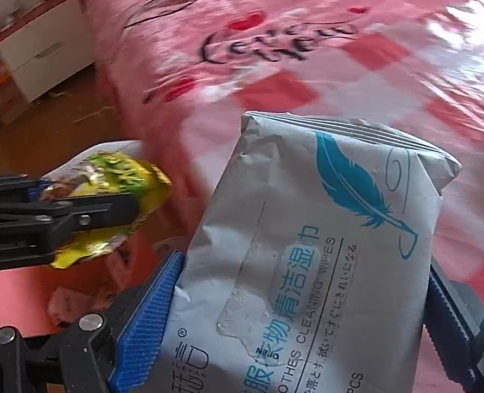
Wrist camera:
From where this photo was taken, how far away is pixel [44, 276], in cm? 40.0 cm.
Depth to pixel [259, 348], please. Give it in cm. 8.9 cm.
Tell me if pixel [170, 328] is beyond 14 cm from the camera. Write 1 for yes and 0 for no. 0
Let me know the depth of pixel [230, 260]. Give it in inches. 4.2 in.
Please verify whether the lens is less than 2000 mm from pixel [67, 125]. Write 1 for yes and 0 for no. 1
